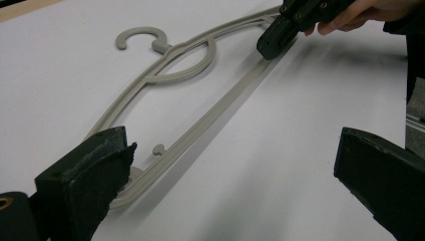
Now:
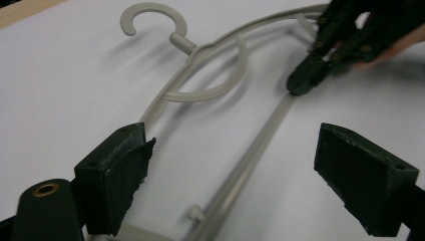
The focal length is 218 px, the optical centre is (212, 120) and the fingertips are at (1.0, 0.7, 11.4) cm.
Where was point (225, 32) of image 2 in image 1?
[196, 35]
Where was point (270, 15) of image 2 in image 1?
[236, 19]
